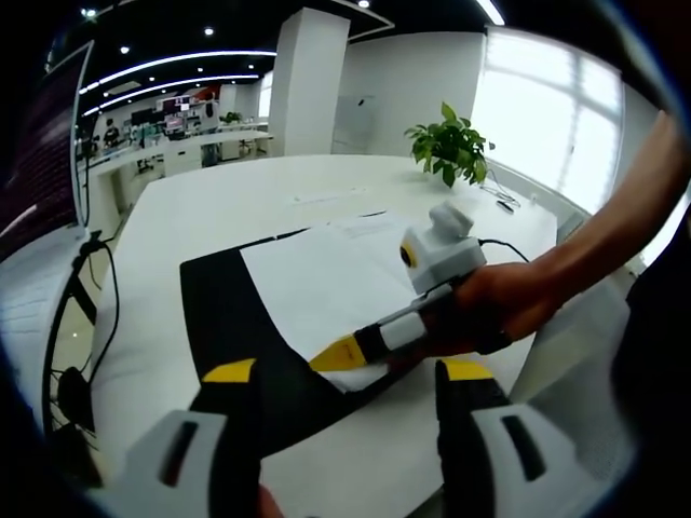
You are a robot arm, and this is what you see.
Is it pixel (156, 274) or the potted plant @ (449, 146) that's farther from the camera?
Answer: potted plant @ (449, 146)
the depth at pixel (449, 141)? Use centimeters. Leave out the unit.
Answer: 81.6
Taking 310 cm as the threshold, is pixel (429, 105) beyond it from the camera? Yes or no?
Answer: No.
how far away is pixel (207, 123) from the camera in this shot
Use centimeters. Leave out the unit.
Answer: 306.9
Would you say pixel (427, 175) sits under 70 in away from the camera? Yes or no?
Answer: Yes.
